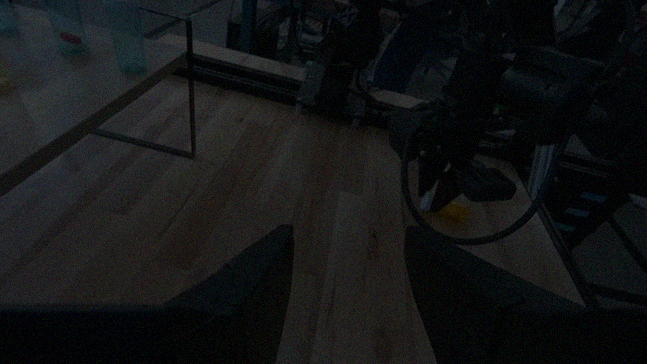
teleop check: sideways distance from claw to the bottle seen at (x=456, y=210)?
right: 0.165 m
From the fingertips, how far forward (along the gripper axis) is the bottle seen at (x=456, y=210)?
0.307 m
